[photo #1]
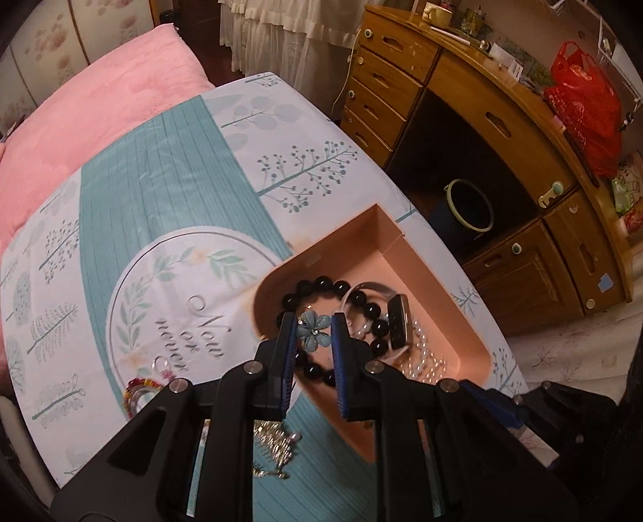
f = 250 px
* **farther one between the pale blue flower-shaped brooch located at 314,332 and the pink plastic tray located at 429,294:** pink plastic tray
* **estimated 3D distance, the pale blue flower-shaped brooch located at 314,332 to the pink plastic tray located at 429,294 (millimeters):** 115
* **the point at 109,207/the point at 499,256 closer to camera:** point at 109,207
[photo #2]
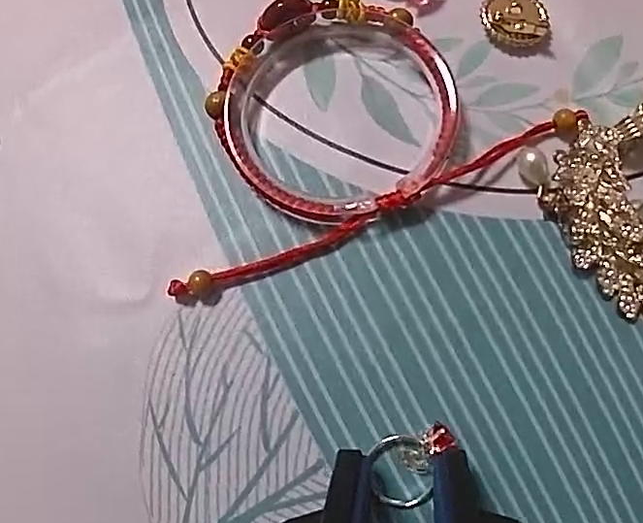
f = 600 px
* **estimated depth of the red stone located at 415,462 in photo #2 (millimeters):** 125
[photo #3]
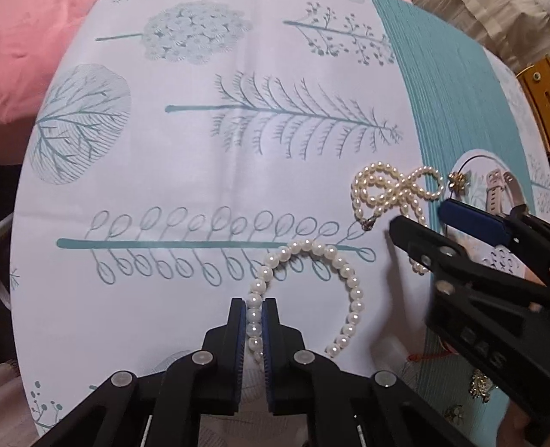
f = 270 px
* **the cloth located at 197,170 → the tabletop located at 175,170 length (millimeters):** 11
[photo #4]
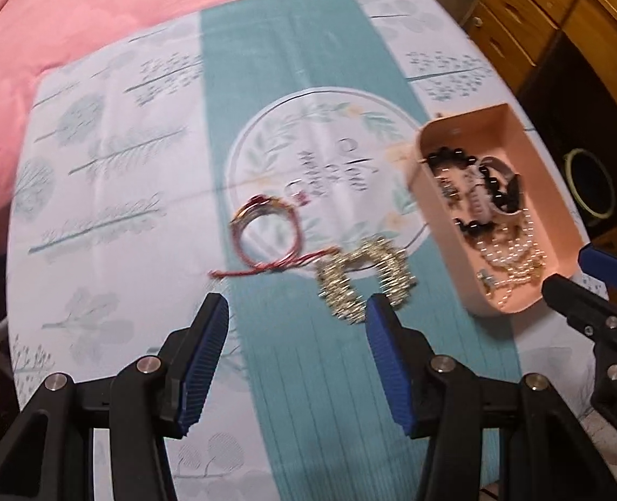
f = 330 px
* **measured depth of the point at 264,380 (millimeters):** 250
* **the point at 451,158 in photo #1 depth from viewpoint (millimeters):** 919
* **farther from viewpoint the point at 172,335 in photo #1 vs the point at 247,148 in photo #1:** point at 247,148 in photo #1
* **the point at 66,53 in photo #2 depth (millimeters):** 159
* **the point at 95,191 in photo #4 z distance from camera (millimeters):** 298
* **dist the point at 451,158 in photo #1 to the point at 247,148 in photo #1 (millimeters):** 991
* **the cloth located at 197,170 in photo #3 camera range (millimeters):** 123
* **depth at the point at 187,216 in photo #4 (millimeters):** 288
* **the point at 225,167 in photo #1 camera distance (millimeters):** 252
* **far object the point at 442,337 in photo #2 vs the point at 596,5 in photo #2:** point at 596,5 in photo #2
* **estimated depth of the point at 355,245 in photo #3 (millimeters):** 131
